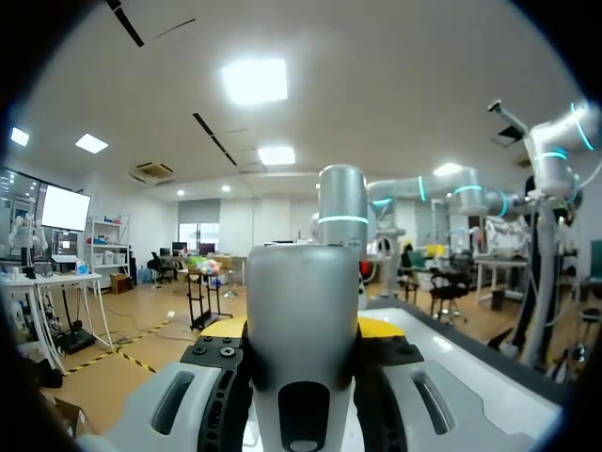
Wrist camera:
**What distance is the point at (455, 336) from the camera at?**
That's 39cm.

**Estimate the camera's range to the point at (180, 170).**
Roughly 350cm.

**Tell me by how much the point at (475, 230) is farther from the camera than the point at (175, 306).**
I'd say 114cm.

